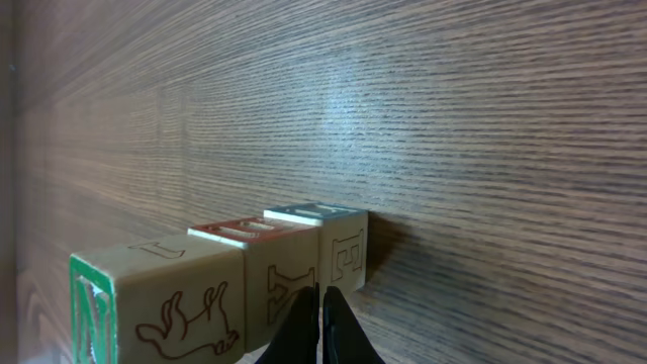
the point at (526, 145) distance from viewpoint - 98 millimeters
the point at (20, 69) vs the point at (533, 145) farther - the point at (20, 69)
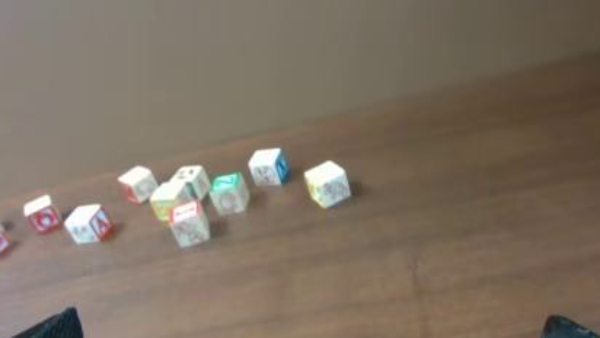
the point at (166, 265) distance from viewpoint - 442 millimeters
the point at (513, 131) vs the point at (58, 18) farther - the point at (58, 18)
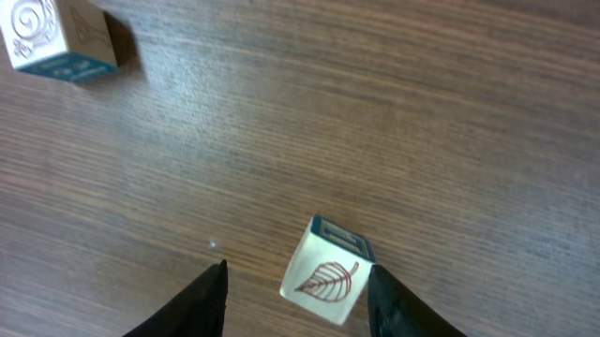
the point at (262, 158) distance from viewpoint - 154 millimeters
